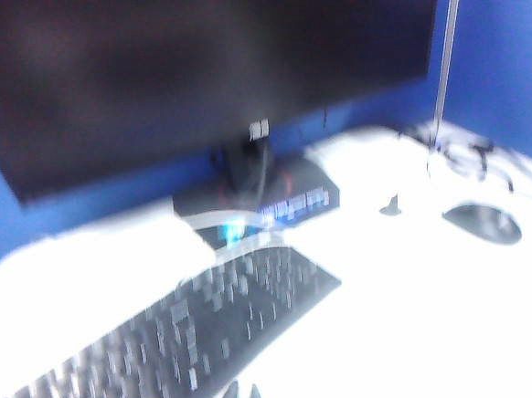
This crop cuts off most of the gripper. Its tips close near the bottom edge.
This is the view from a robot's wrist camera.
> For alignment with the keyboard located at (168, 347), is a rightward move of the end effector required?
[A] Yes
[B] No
B
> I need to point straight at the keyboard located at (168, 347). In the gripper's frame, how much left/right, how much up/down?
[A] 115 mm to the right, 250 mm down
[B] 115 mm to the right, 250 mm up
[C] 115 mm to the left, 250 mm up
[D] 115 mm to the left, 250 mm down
D
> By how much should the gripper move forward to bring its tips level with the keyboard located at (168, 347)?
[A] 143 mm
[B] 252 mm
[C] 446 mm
B
